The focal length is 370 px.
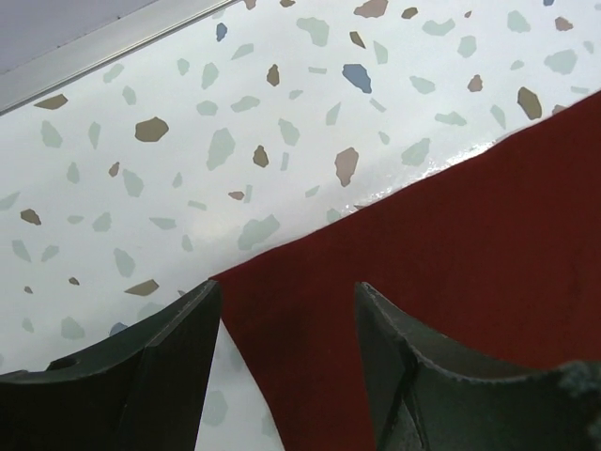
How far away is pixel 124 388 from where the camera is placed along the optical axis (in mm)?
68

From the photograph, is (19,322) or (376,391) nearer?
(376,391)

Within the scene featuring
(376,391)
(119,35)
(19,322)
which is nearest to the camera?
(376,391)

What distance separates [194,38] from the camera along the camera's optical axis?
213mm

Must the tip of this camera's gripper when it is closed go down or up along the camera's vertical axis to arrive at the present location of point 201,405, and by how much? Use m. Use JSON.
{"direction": "down", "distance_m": 0.034}

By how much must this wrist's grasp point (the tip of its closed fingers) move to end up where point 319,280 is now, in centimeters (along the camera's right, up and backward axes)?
(1.5, -0.5, -5.7)

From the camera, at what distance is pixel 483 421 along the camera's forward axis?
0.166 feet

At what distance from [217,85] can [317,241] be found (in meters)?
0.108

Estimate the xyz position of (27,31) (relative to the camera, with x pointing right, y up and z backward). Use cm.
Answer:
(-16.2, 11.5, -21.1)

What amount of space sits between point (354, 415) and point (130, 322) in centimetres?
13.4

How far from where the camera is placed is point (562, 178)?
0.212 meters

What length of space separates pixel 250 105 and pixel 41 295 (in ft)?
0.518

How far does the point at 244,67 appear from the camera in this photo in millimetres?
213

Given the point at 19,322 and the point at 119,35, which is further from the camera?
the point at 119,35

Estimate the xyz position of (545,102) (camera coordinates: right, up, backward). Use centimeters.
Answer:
(14.2, 7.5, -21.6)

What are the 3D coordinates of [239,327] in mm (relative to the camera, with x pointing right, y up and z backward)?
(-37, -55, -202)

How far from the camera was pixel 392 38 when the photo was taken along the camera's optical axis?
21.6 cm

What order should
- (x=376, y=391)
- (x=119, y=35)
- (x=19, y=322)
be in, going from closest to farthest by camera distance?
(x=376, y=391)
(x=19, y=322)
(x=119, y=35)

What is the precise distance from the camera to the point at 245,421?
0.654 ft

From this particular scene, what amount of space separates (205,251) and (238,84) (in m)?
0.099

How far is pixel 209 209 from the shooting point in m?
0.207

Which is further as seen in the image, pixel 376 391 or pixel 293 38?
pixel 293 38

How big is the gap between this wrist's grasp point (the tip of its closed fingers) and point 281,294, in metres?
0.058

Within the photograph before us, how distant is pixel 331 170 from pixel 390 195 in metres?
0.036

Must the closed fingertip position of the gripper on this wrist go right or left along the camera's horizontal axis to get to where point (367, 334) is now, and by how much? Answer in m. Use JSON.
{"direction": "right", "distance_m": 0.028}

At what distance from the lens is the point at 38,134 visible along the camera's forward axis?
0.207 m

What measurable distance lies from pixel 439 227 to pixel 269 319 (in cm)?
10.9
